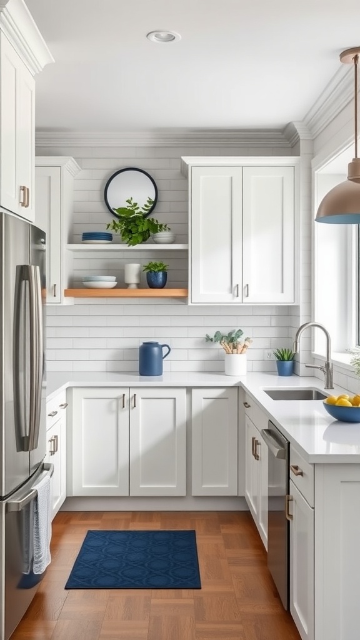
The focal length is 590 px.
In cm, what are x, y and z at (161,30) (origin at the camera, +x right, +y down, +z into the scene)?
(-9, -134, 273)

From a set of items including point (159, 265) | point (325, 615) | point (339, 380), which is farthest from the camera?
point (159, 265)

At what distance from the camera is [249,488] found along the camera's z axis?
147 inches

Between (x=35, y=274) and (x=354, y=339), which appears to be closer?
(x=35, y=274)

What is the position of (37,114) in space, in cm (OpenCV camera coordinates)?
(-95, -138, 397)

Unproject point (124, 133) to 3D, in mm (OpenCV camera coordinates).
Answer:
(-415, -1384, 4391)

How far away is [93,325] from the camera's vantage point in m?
4.54

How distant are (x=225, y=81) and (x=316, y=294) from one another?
154 cm

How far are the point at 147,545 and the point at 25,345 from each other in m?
1.65

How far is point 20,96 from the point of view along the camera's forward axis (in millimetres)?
2578

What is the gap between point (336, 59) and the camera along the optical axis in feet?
9.98

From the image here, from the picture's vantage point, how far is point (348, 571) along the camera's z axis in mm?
2029

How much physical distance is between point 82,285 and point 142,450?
1358 millimetres

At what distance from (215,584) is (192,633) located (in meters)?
0.46

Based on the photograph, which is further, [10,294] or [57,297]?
[57,297]

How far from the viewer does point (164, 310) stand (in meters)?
4.54

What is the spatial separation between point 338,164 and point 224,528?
243 cm

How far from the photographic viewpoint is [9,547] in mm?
2334

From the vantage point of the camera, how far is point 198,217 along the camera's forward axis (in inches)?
164

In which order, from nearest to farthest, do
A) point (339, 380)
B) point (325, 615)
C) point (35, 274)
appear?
1. point (325, 615)
2. point (35, 274)
3. point (339, 380)

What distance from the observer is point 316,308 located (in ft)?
13.5

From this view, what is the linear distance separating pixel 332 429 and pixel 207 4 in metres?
1.86

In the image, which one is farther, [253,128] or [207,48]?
[253,128]
